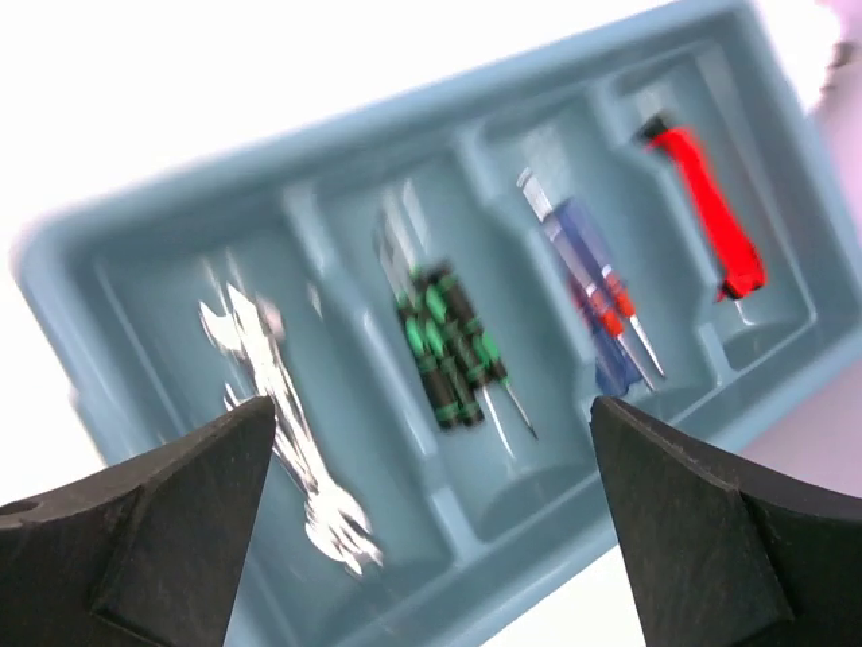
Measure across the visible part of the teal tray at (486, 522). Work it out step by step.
Physical size ≈ 28.6 cm
Edge pixels: (382, 104), (553, 588)
Apparent size = √((553 − 382)² + (588 − 104)²) = 513 px
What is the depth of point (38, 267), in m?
0.23
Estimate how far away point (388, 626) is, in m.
0.30
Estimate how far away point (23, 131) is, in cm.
30.8
